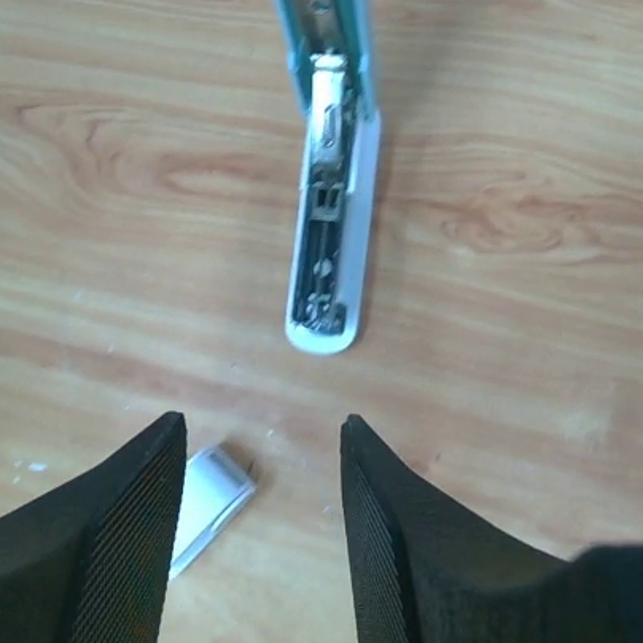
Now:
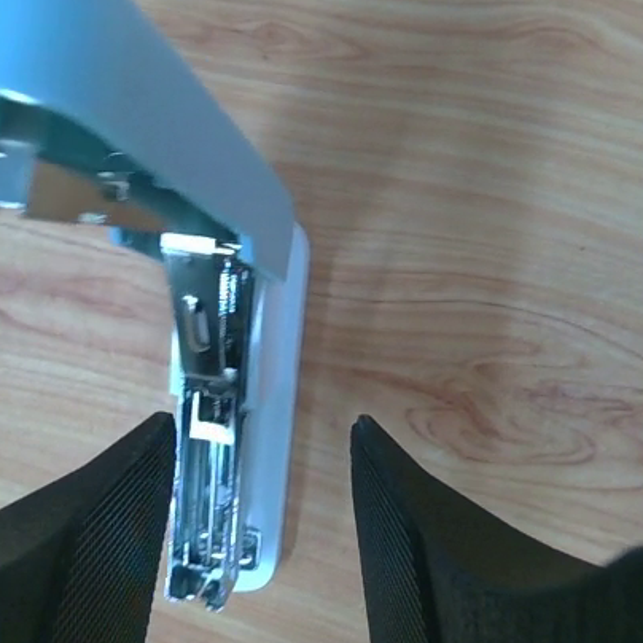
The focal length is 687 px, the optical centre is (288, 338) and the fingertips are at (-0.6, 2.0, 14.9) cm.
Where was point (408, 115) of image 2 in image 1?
[441, 46]
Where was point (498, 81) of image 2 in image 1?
[490, 26]
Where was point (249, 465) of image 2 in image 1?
[341, 257]
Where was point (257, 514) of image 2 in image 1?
[344, 296]
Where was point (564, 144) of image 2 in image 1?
[529, 57]
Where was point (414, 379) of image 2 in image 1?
[447, 202]
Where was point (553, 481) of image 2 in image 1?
[537, 260]
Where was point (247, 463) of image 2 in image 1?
[340, 255]
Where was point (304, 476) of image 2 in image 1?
[376, 276]
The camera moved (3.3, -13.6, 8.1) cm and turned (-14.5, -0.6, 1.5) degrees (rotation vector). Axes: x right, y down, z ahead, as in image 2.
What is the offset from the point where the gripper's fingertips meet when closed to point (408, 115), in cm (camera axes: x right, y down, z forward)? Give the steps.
In image 1: (441, 46)
Lens distortion: small
With the camera's turn undone = (441, 46) rotated by (14.5, 0.6, -1.5) degrees = (463, -196)
Disparity in y = -196 − 115 = -311 px
Pixels from centre = -196 − 338 = -534 px
Depth = (focal length × move down − pixels from centre × move ahead) ÷ disparity = (687 × (-13.6) − (-534) × 8.1) ÷ (-311) = (-9343.2 − (-4325.4)) ÷ (-311) = -5017.8 ÷ (-311) = 16.1 cm
Right of the camera = (x − centre x) × depth ÷ focal length = (408 − 288) × 16.1 ÷ 687 = 2.8 cm
Down from the camera = (y − centre y) × depth ÷ focal length = (115 − 338) × 16.1 ÷ 687 = -5.2 cm
Offset = (right, down, depth) − fingertips = (2.8, -5.2, 16.1) − (-0.6, 2.0, 14.9) = (3.4, -7.2, 1.2) cm
Between the fingers? no
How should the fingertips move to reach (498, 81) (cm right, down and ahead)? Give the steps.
In image 1: (490, 26)
Lens distortion: small
With the camera's turn undone = (490, 26) rotated by (14.5, 0.6, -1.5) degrees = (521, -225)
Disparity in y = -225 − 81 = -306 px
Pixels from centre = -225 − 338 = -563 px
Depth = (focal length × move down − pixels from centre × move ahead) ÷ disparity = (687 × (-13.6) − (-563) × 8.1) ÷ (-306) = (-9343.2 − (-4560.3)) ÷ (-306) = -4782.9 ÷ (-306) = 15.6 cm
Right of the camera = (x − centre x) × depth ÷ focal length = (498 − 288) × 15.6 ÷ 687 = 4.8 cm
Down from the camera = (y − centre y) × depth ÷ focal length = (81 − 338) × 15.6 ÷ 687 = -5.8 cm
Offset = (right, down, depth) − fingertips = (4.8, -5.8, 15.6) − (-0.6, 2.0, 14.9) = (5.4, -7.8, 0.7) cm
Between the fingers? no
